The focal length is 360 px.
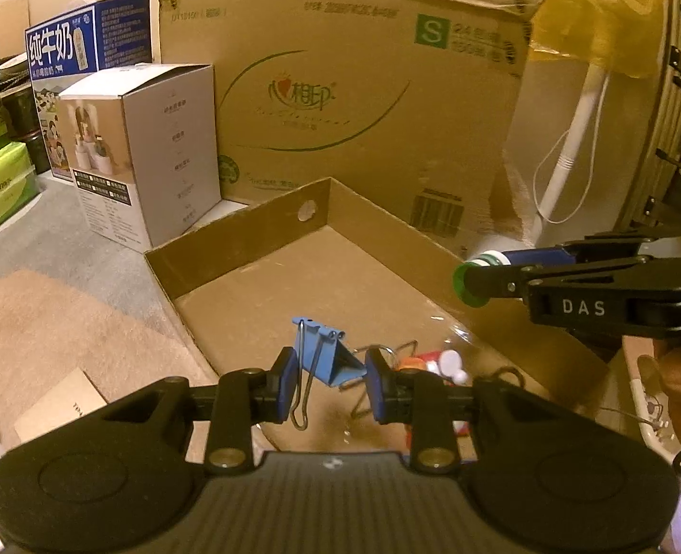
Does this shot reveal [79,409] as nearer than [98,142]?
Yes

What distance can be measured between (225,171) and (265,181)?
59 millimetres

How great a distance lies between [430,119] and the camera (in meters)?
0.302

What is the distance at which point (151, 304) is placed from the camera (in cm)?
30.6

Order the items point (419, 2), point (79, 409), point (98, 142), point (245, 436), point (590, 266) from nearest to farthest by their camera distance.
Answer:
point (245, 436) → point (590, 266) → point (79, 409) → point (419, 2) → point (98, 142)

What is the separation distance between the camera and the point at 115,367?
9.87 inches

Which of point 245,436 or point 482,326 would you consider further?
point 482,326

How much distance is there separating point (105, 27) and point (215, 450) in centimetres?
45.4

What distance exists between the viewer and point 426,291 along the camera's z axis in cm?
34.3

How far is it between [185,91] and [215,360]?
0.859 ft

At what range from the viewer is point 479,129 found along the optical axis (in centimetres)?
29.4

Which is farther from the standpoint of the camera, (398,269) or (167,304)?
(398,269)

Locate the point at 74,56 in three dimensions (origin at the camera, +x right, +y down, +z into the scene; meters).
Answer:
(-0.338, -0.278, 0.291)

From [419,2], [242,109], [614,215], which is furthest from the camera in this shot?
[614,215]

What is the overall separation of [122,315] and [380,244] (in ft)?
0.873

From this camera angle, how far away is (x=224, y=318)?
303mm

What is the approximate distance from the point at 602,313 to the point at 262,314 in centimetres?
26.4

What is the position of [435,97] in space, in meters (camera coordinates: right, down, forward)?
(0.087, -0.161, 0.286)

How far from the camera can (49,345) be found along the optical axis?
0.248 m

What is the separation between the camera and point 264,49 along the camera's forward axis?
0.298 meters

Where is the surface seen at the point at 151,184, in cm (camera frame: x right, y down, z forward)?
(-18.6, -9.0, 30.8)

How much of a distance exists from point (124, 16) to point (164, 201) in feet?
0.832

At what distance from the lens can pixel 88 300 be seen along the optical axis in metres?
0.294
